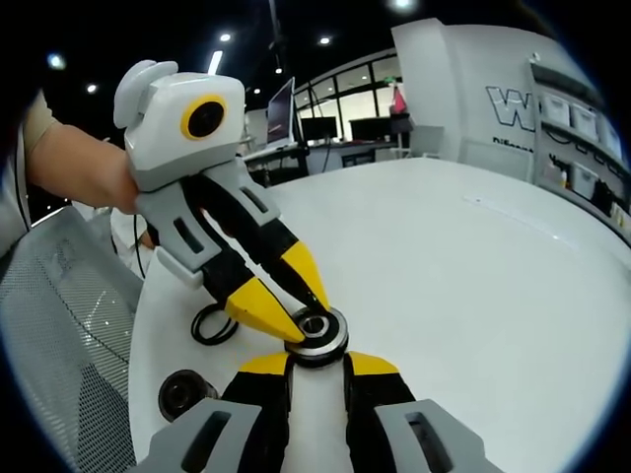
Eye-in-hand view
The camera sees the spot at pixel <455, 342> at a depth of 0.114 m.
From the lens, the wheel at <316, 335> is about 0.120 m away.
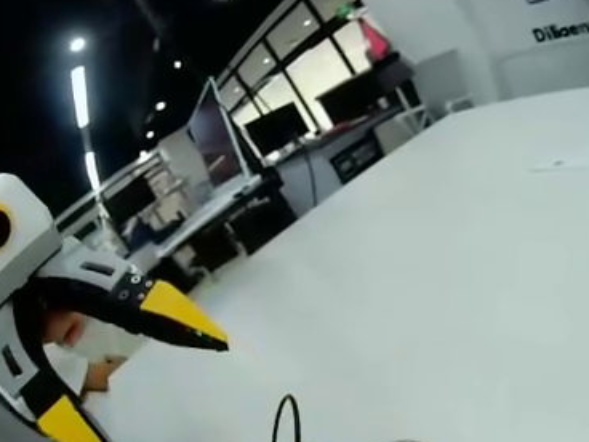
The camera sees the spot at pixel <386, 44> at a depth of 2.160 m.
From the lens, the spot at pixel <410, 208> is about 0.451 m away.
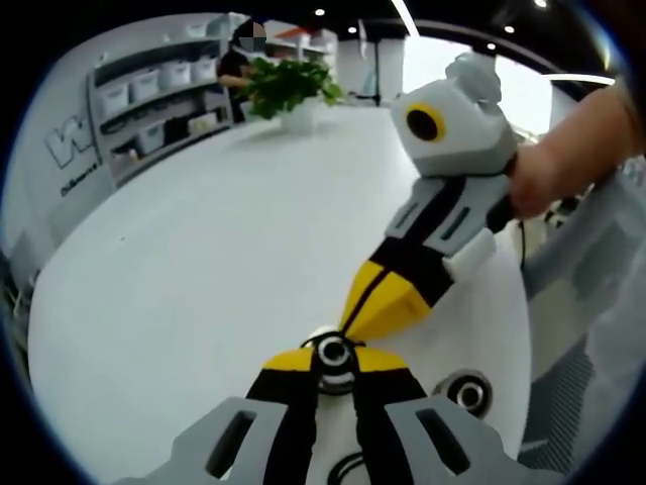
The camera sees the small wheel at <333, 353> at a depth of 0.122 m.
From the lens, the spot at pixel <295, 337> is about 0.150 m away.
